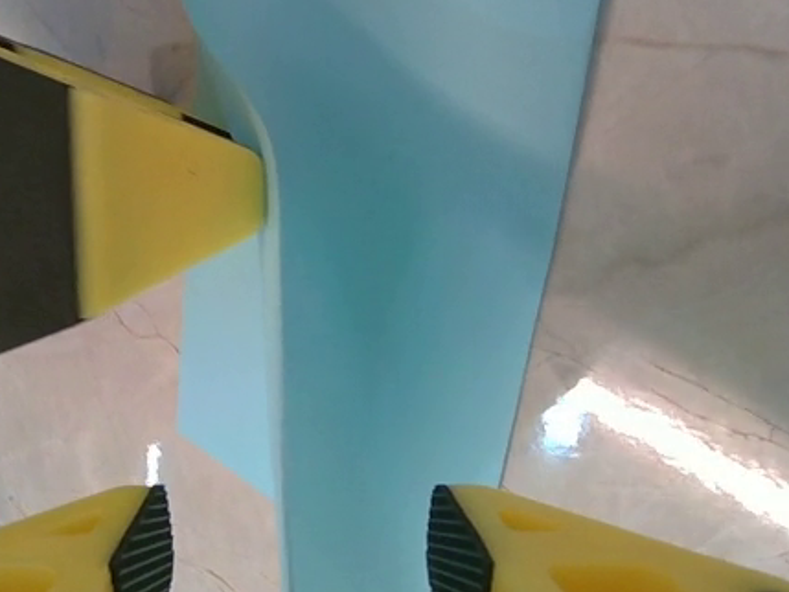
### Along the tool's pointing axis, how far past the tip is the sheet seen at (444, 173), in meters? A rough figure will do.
0.06 m

